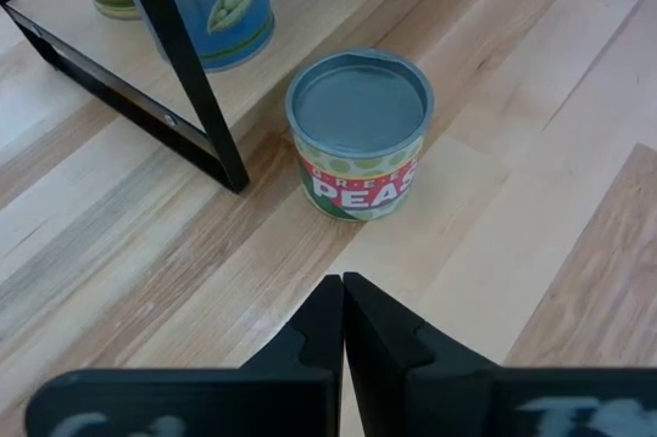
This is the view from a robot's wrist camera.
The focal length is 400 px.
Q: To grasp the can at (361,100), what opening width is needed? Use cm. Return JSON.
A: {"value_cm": 5.7}
